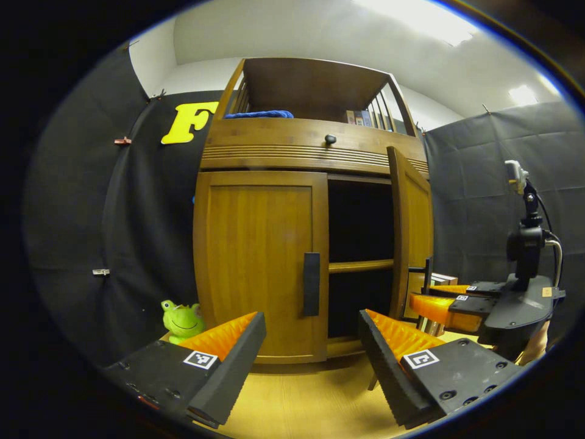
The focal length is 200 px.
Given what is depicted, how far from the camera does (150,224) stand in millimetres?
733

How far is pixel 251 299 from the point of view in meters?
0.37

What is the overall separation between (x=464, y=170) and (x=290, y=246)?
4.307ft

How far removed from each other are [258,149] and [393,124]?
1.767 ft

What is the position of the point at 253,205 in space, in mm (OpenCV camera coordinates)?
(-77, -32, 382)

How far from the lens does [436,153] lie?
107.4 cm

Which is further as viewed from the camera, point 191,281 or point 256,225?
point 191,281

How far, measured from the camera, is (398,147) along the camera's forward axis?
416mm

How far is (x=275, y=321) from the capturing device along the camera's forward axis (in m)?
0.37

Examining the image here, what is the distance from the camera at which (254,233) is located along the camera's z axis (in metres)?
0.38

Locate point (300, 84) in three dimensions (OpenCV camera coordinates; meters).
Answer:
(0.019, -0.664, 0.654)

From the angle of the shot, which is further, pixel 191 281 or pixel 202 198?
pixel 191 281

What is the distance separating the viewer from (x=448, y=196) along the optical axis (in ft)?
3.28

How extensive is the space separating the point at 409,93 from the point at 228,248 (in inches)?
101.09

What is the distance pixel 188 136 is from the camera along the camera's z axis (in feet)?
2.65

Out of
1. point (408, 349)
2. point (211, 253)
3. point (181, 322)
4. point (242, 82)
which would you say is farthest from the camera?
point (242, 82)

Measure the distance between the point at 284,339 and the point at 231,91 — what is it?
0.80 metres

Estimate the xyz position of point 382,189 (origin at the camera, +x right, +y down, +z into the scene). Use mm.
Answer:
(246, -93, 487)

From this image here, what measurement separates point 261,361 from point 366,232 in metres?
0.63

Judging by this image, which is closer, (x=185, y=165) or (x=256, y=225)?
(x=256, y=225)

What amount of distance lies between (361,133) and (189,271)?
88.9cm

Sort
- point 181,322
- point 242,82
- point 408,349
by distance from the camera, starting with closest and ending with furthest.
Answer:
point 408,349, point 181,322, point 242,82

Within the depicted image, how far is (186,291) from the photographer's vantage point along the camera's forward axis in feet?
2.49
